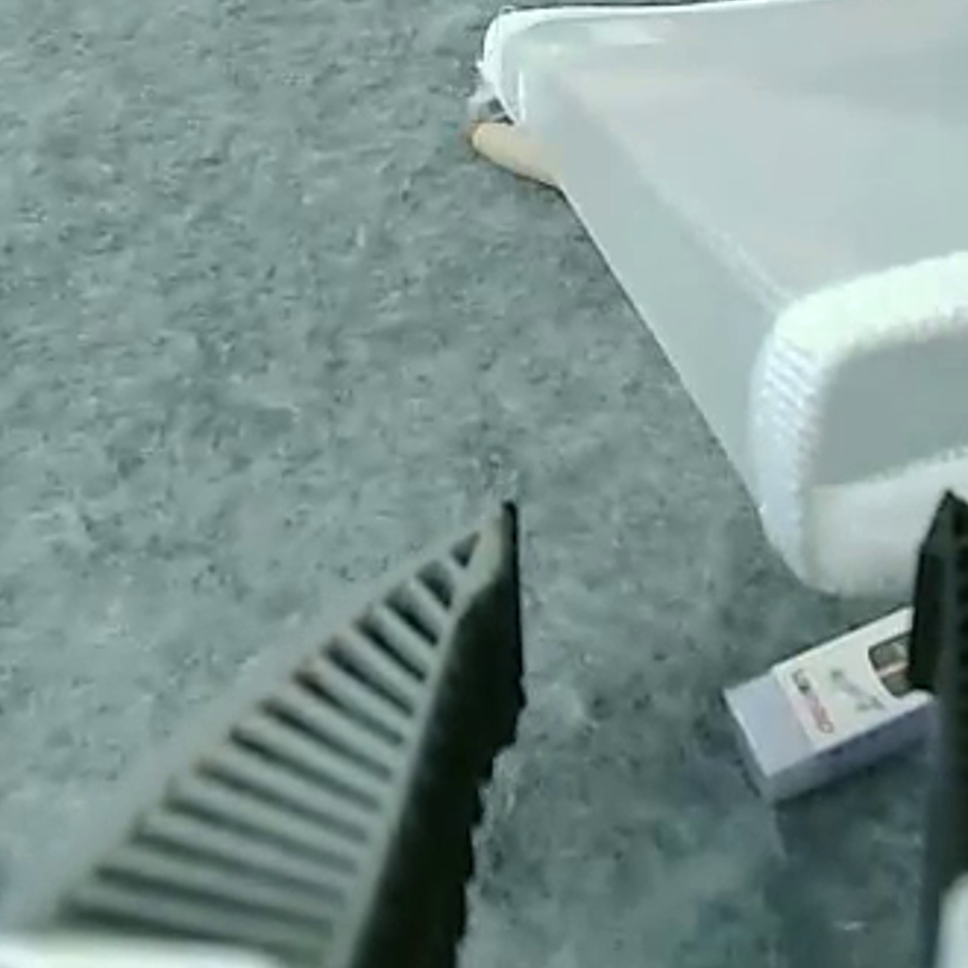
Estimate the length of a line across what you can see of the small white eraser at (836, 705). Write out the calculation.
Physical size ≈ 1.9 cm
Edge pixels: (812, 649), (863, 765)
Apparent size = √((863 - 812)² + (765 - 649)²) = 127 px
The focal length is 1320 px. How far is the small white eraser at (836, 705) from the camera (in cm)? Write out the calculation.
Depth = focal length × physical size / apparent size = 1320 × 1.9 / 127 = 19.7 cm
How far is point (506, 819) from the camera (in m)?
0.214
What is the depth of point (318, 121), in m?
0.315
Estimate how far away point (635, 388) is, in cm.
25.9
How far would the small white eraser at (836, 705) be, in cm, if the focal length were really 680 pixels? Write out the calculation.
Depth = focal length × physical size / apparent size = 680 × 1.9 / 127 = 10.2 cm
